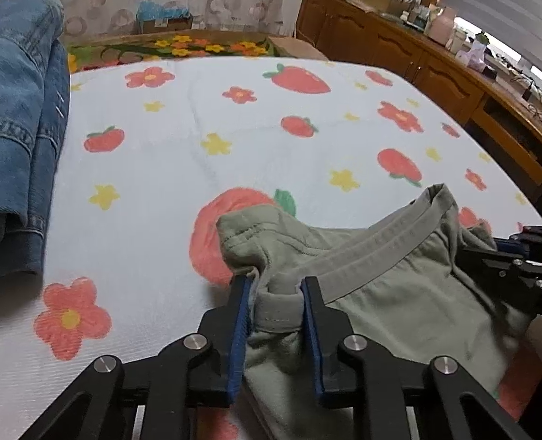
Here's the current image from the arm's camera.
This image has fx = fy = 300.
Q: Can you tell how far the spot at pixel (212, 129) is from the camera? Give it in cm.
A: about 23.3 cm
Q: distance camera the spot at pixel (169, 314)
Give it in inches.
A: about 5.3 in
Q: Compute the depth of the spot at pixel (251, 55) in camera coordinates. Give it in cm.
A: about 100.0 cm
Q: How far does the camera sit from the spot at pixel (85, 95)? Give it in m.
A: about 0.235 m
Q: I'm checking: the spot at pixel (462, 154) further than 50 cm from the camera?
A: no
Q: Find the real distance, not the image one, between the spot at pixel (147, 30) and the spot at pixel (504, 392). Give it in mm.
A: about 1878 mm
